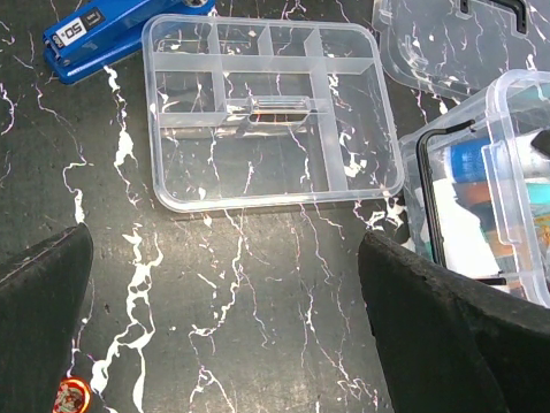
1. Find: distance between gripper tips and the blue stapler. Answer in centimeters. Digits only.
23.0
